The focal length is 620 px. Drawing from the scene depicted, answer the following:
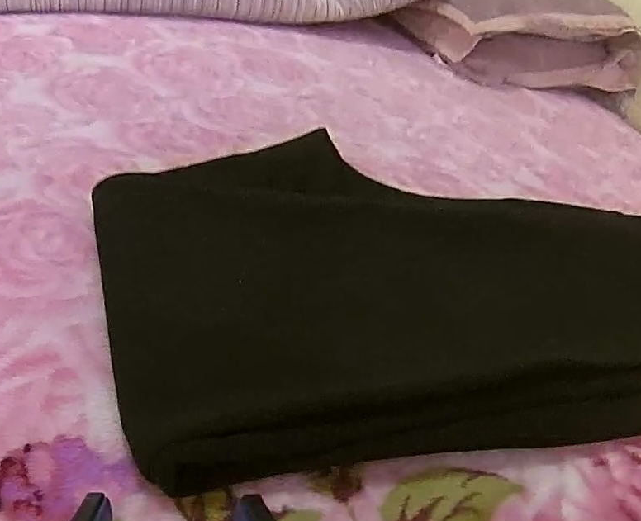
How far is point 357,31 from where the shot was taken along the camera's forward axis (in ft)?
3.258

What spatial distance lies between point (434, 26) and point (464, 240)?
27.42 inches

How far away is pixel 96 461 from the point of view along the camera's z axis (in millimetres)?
221

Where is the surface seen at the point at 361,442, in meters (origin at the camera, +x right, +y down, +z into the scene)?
(0.019, 0.075, 0.254)

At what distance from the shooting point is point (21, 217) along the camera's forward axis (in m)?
0.349

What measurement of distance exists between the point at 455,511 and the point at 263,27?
30.36 inches

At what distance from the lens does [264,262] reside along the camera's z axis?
341mm

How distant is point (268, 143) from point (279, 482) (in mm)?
363

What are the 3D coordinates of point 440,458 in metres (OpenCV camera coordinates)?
(0.058, 0.089, 0.274)

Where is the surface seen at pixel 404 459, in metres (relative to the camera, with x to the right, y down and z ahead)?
(0.040, 0.087, 0.267)

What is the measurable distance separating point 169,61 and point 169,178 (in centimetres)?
35.2

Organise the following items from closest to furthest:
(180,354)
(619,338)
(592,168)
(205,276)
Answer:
(180,354) → (205,276) → (619,338) → (592,168)

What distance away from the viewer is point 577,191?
68.9cm

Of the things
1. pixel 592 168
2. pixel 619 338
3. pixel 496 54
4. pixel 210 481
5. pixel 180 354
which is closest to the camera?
pixel 210 481

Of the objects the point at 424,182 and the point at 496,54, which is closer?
the point at 424,182

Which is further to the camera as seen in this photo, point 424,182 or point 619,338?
point 424,182

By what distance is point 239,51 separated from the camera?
75.0cm

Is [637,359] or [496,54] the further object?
[496,54]

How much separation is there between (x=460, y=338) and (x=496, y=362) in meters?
0.047

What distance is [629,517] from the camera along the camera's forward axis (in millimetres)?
287

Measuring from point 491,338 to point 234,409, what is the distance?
16.6 cm

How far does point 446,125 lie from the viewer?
0.725 meters

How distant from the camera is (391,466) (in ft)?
0.863
